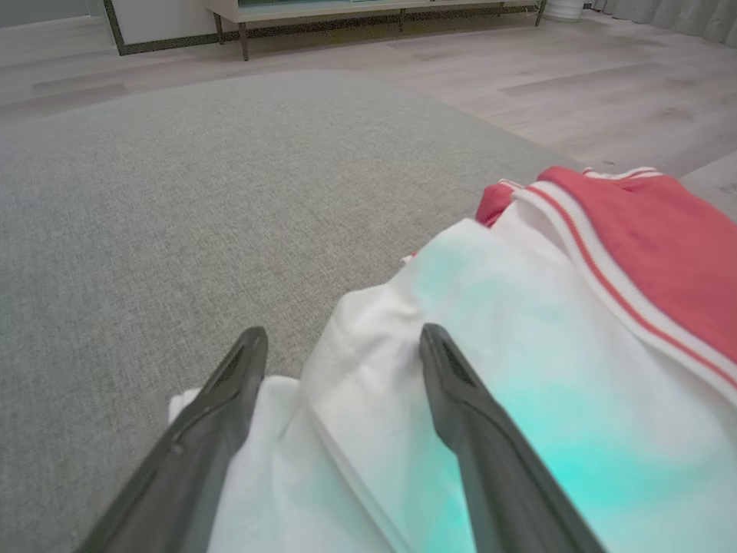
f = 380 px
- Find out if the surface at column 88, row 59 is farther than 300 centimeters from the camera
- no
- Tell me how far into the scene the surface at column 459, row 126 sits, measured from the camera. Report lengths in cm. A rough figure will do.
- ~31 centimeters
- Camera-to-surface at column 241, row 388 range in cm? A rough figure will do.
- ~8 centimeters
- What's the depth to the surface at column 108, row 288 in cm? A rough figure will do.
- ~15 centimeters
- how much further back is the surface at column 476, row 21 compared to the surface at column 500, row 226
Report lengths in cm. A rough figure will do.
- ~236 centimeters
